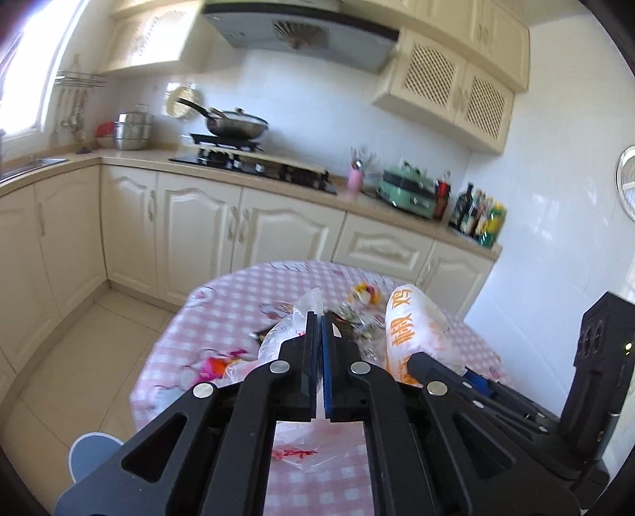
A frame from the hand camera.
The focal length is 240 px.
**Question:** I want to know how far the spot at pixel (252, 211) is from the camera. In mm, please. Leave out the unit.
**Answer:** 914

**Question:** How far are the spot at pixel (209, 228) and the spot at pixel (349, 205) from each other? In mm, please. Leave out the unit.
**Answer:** 575

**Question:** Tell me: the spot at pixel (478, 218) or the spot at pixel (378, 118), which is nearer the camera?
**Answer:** spot at pixel (478, 218)

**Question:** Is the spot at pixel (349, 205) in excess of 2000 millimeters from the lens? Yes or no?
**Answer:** no

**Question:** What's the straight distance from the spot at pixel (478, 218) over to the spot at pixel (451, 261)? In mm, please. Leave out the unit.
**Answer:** 327

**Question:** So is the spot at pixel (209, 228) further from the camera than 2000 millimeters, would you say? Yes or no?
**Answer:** no

